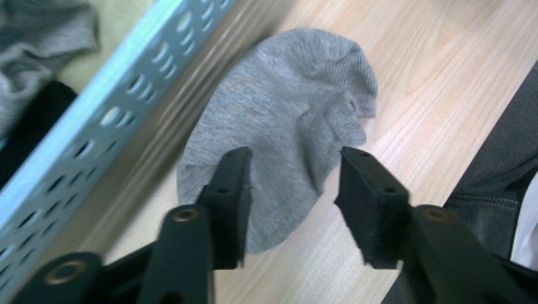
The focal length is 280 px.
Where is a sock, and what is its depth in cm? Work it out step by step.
Position in the image: (286, 108)
Endpoints: (218, 85), (330, 171)
Span in pixels = √((330 − 218)² + (171 − 85)²) = 141 px
Actual span ≈ 6.9 cm
Distance = focal length × actual span / span in pixels = 280 × 6.9 / 141 = 13.7 cm
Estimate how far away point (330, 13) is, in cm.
17.2
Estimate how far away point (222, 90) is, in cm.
13.7
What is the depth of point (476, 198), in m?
0.31
